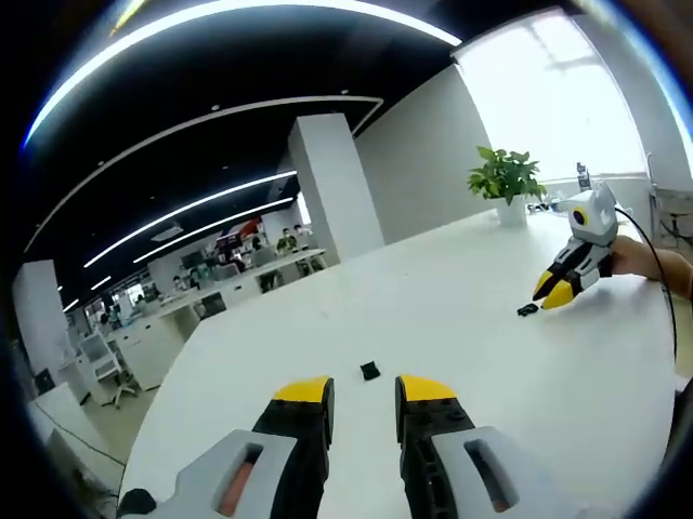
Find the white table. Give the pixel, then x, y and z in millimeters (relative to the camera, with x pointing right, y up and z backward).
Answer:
[455, 324], at (141, -76, -303)

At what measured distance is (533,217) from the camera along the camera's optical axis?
821 mm

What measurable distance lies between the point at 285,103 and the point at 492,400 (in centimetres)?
310.6

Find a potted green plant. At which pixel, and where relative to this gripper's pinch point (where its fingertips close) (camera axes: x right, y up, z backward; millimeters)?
(506, 178), offset (610, 431, -609)

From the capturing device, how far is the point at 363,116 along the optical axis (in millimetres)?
2987

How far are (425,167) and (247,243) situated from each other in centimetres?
363.1

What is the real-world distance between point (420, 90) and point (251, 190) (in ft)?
12.749

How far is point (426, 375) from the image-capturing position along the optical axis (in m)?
0.228

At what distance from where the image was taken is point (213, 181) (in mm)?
3419

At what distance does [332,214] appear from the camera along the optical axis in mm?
2924

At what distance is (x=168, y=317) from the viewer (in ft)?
5.858

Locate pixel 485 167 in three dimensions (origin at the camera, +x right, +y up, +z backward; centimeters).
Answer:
(55.1, 45.1, -79.5)

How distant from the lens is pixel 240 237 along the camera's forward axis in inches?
170.09

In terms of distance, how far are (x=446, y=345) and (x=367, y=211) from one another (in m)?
3.024

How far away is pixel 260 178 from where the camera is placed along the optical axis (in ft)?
13.108

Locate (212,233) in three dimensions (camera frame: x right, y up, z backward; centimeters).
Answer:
(-332.1, 90.7, -447.6)

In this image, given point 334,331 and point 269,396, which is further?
point 334,331

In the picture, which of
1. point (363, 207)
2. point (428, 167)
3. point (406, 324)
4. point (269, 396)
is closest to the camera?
point (269, 396)

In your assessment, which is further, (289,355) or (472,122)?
(472,122)
